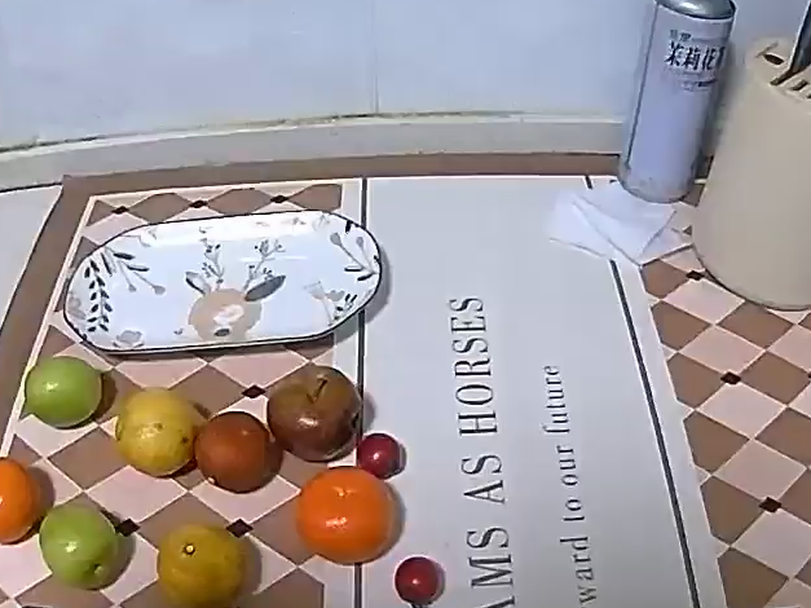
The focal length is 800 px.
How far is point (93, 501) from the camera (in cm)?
55.3
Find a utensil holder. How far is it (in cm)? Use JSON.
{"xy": [797, 192], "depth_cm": 57.5}
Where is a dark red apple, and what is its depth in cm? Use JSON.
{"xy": [313, 409], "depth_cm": 54.3}
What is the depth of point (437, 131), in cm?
78.4
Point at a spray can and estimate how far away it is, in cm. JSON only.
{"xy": [674, 76], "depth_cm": 64.6}
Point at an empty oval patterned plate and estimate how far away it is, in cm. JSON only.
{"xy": [106, 329], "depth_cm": 64.3}
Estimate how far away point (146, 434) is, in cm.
52.8
